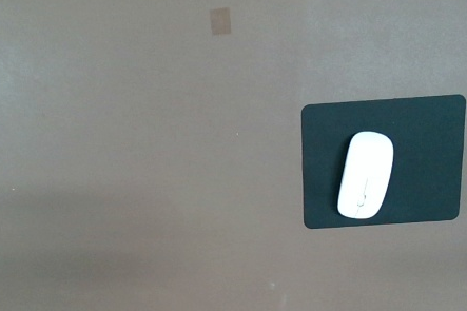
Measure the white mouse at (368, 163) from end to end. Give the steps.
Physical span ~ 11.1 cm
Edge pixels: (357, 218), (375, 132)
Span in pixels = sqrt((375 - 357)**2 + (218 - 132)**2) = 88 px
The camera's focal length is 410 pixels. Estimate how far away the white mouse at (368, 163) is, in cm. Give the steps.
Depth = focal length * physical span / span in pixels = 410 * 11.1 / 88 = 51.7 cm
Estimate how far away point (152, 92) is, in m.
0.518
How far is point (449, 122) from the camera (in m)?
0.519
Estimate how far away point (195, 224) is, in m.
0.555
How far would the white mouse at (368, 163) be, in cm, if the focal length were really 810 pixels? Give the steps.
Depth = focal length * physical span / span in pixels = 810 * 11.1 / 88 = 102.2 cm
